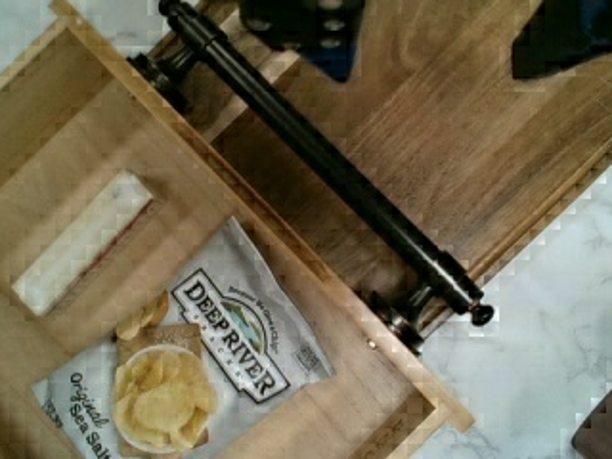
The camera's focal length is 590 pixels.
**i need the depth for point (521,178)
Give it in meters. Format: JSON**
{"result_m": 0.437}

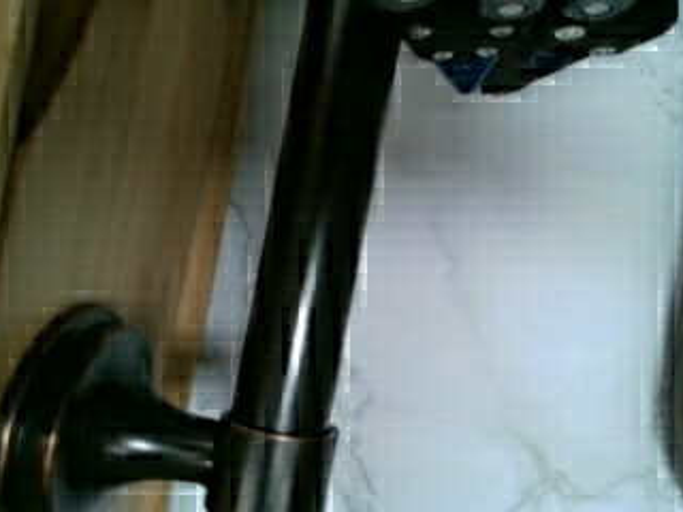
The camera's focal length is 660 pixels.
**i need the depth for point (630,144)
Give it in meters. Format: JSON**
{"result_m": 0.215}

